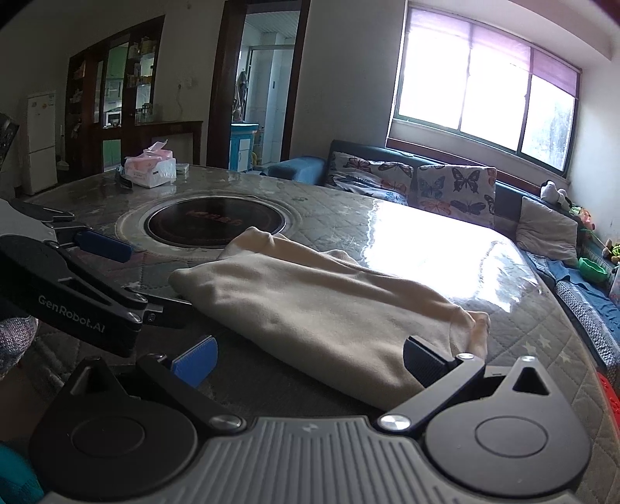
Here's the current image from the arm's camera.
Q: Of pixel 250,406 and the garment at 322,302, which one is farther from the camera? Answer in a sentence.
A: The garment at 322,302 is more distant.
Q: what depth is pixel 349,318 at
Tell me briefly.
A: Estimated at 242 mm.
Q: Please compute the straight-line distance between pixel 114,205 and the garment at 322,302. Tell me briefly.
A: Best guess: 492 mm.
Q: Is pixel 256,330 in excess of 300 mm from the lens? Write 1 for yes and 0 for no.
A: 0
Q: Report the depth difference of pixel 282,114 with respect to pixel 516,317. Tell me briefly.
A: Just about 3944 mm.
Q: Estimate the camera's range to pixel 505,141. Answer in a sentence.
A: It's 2270 mm away.
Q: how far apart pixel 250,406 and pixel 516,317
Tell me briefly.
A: 337 mm
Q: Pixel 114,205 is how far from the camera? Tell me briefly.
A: 478 mm, roughly.
